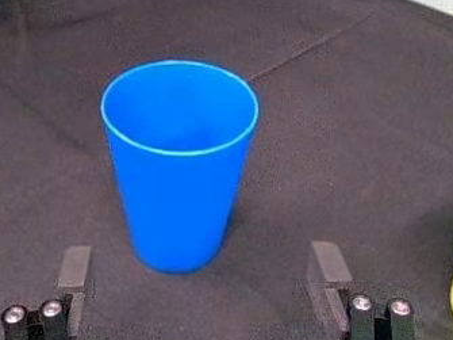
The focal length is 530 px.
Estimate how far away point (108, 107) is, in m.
0.221
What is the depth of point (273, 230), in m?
0.268
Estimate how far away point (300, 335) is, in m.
0.222
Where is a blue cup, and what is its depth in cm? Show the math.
Location: (181, 118)
Edges: (169, 61), (213, 256)
Size in pixels = √((213 - 169)² + (256 - 61)²) = 200 px
Real size ≈ 9.1 cm
Depth = focal length × real size / size in pixels = 530 × 9.1 / 200 = 24.1 cm
